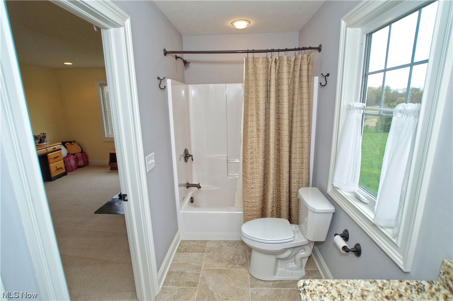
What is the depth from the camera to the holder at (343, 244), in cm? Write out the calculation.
Edge pixels: (337, 233), (357, 256)
True size across the line of sight ≈ 21.8 cm
Size in pixels = √((357 − 337)² + (256 − 233)²) = 30 px
Focal length ≈ 200 px
Distance from the camera = focal length × true size / size in pixels = 200 × 21.8 / 30 = 145.3 cm
